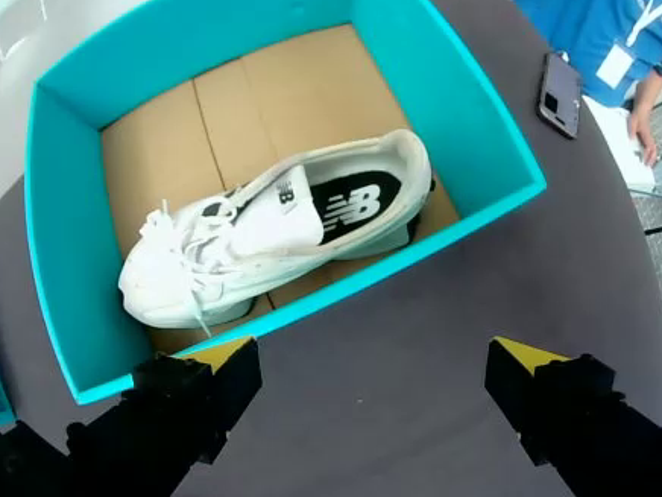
Query: Length of the straight line joining the spot at pixel [480, 450] and the spot at pixel [460, 345], in inches?
Result: 5.6 inches
Query: Please identify which of the spot at pixel [477, 56] and the spot at pixel [480, 450] is nearest the camera.
Result: the spot at pixel [480, 450]
Query: What's the depth of the spot at pixel [460, 345] in this frame, in inches?
Result: 11.9 inches
Query: Compare the depth of the spot at pixel [609, 228] and the spot at pixel [337, 160]; which is closer to the camera?
Result: the spot at pixel [337, 160]
Query: Need depth of the spot at pixel [217, 87] from the camera. Measure in inches.
Result: 12.7 inches
Query: What is the depth value of the spot at pixel [480, 435], in inches?
Result: 11.5 inches
